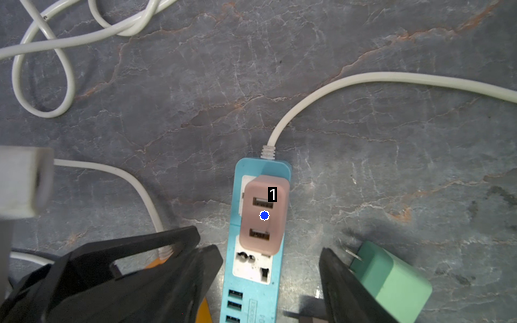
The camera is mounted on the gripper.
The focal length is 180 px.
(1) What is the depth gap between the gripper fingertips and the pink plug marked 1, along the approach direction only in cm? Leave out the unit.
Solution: 2.1
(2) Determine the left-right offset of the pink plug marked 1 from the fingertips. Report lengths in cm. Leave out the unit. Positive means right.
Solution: 0.3
